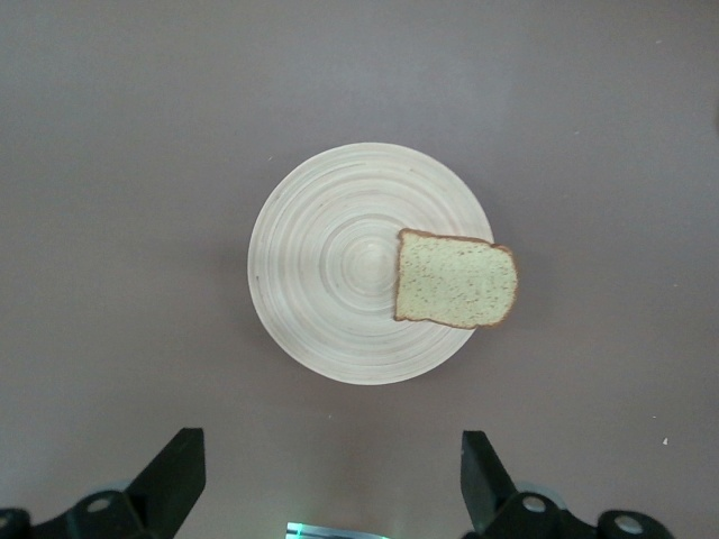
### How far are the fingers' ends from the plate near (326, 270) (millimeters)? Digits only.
397

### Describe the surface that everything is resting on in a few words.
A plain, smooth grey surface

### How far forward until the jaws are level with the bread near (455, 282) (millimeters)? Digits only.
358

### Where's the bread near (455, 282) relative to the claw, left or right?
right

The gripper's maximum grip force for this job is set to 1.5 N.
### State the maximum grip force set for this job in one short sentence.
The maximum grip force is 1.5 N.

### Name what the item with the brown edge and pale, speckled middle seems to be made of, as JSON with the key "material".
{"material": "bread"}

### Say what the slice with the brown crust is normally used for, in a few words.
Eating, such as in sandwiches or toast

